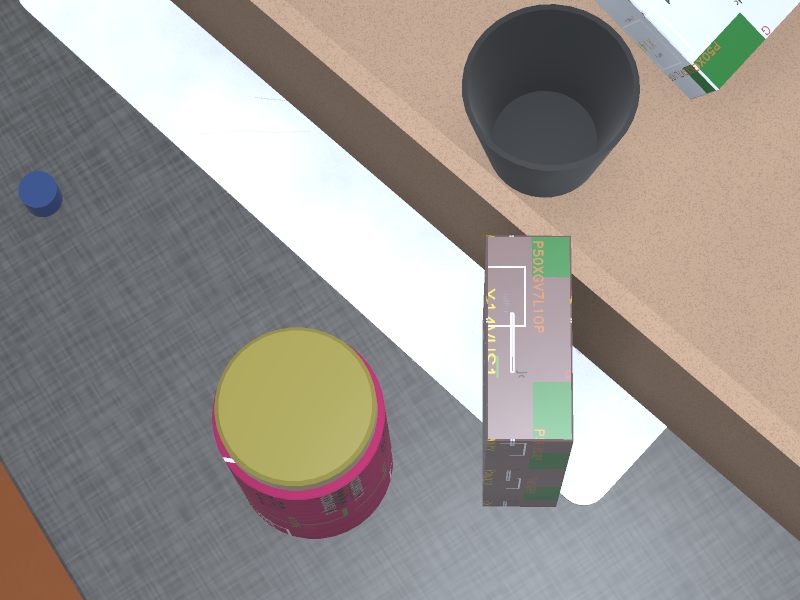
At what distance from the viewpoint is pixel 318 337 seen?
952mm

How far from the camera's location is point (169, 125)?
1133 mm

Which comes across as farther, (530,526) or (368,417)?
(530,526)

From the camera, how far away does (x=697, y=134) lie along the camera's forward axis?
112.2cm

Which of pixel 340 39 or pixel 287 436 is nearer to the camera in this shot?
pixel 287 436

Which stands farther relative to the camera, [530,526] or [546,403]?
[530,526]

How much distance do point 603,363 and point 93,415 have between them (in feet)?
0.89

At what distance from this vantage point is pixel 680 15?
1.08 metres

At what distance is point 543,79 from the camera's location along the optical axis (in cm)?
111.6

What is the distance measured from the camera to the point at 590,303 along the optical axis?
1.00 meters

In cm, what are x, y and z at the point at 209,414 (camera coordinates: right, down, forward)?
(-10.1, 6.1, 109.1)

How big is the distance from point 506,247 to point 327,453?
12.4 cm

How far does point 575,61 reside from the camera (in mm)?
1092

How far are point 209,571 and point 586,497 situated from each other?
7.86 inches

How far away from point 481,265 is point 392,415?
0.09 meters

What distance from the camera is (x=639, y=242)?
3.631 ft

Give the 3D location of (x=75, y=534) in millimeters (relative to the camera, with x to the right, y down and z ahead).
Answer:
(-170, 123, 1076)

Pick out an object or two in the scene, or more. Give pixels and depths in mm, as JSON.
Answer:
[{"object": "jar", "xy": [304, 432], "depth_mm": 941}, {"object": "cap", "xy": [40, 194], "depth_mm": 1109}]
